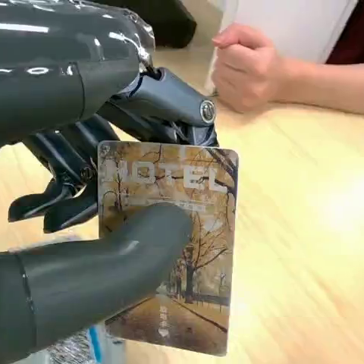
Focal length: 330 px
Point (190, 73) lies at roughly 42.5 cm from the camera.
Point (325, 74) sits 40.0 cm from the camera.
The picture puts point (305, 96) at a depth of 41.1 cm.
